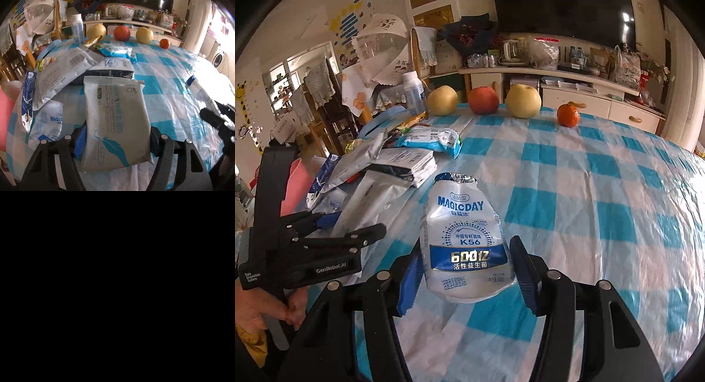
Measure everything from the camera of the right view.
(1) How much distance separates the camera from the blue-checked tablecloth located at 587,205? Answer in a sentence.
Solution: The camera sees the blue-checked tablecloth located at 587,205 at a depth of 18.8 centimetres.
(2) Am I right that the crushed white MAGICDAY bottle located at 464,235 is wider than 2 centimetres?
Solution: yes
